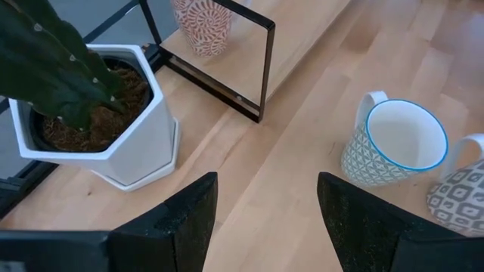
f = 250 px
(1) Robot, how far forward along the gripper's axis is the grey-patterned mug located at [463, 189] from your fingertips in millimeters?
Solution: 136 mm from the fingertips.
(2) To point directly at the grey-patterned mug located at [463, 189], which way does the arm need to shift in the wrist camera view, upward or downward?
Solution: Down, as the camera sees it.
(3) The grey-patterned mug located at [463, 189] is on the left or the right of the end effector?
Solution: Right, I think.
